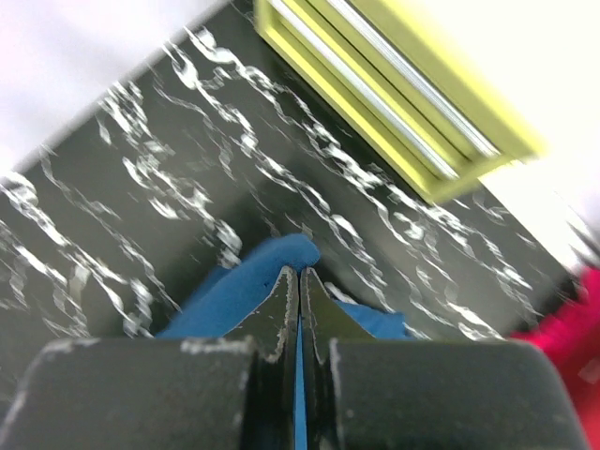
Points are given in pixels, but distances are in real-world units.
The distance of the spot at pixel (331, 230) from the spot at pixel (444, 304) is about fifteen centimetres.
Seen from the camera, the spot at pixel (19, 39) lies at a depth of twenty-eight centimetres.
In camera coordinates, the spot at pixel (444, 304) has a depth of forty centimetres.
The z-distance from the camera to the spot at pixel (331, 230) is forty centimetres.
